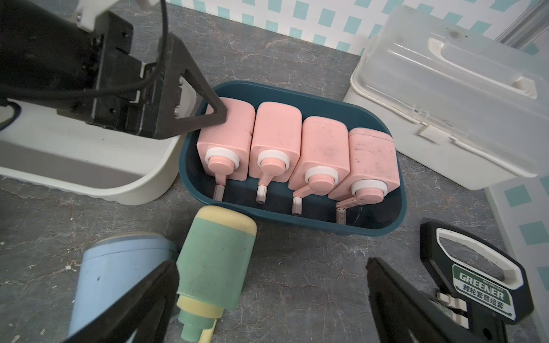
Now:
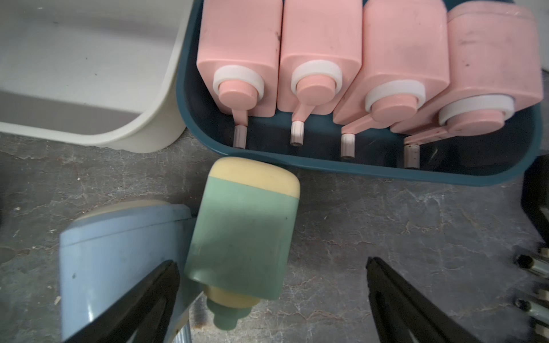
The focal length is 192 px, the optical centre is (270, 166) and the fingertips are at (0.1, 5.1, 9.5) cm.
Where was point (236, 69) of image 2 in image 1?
[222, 150]
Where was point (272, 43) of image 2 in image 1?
[246, 137]
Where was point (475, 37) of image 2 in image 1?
[361, 147]
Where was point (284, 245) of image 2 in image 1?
[242, 268]
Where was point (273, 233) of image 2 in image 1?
[235, 258]
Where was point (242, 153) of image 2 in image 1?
[220, 204]
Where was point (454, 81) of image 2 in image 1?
[352, 170]
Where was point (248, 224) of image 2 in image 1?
[218, 251]
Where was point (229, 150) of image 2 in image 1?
[210, 201]
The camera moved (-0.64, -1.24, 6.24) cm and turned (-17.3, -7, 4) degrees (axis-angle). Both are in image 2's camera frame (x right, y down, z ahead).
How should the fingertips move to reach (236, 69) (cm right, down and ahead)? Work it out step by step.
Same point in image 1: (222, 150)
Lens distortion: small, but non-square pixels can throw off triangulation
Estimated depth: about 12.0 cm
Right of the camera: about -2.1 cm
Down from the camera: about -5.6 cm
Offset = (right, down, depth) - fingertips = (-2.1, -5.6, 12.0) - (0.1, 5.1, 9.5) = (-2.2, -10.7, 2.5) cm
Is that point where the fingertips would close? no
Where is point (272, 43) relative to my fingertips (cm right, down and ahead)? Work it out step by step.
Same point in image 1: (246, 137)
Lens distortion: small, but non-square pixels can throw off triangulation
Estimated depth: about 12.2 cm
Right of the camera: about 0.2 cm
Down from the camera: about -7.3 cm
Offset = (right, down, depth) - fingertips = (0.2, -7.3, 12.2) - (0.1, 5.1, 9.5) = (0.1, -12.4, 2.7) cm
Is that point where the fingertips would close? no
